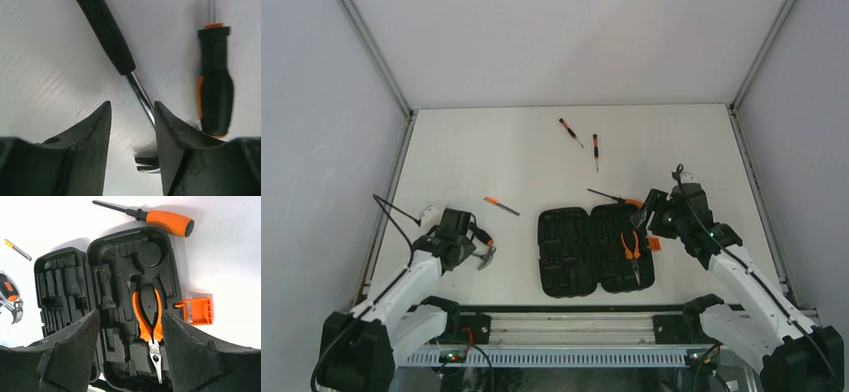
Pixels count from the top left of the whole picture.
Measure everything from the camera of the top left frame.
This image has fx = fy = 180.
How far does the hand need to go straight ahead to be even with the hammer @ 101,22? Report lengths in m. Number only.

0.039

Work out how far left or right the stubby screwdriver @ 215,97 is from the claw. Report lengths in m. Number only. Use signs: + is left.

-0.067

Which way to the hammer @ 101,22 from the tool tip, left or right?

left

